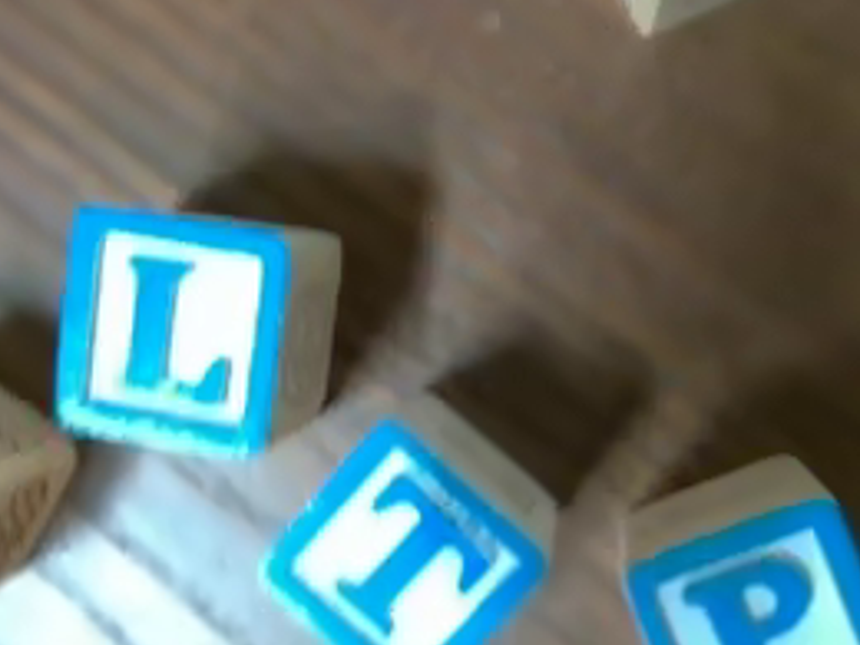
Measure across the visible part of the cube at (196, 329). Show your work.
Real span ≈ 3.0 cm
Endpoints: (182, 447), (209, 221)
Span in pixels = √((209 - 182)² + (447 - 221)²) = 228 px
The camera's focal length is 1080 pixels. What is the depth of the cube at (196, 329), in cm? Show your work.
Depth = focal length × real span / span in pixels = 1080 × 3.0 / 228 = 14.2 cm
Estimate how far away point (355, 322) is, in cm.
17.0
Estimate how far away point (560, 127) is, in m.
0.160
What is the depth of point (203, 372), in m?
0.142
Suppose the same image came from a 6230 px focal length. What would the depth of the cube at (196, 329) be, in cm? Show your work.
Depth = focal length × real span / span in pixels = 6230 × 3.0 / 228 = 82.0 cm
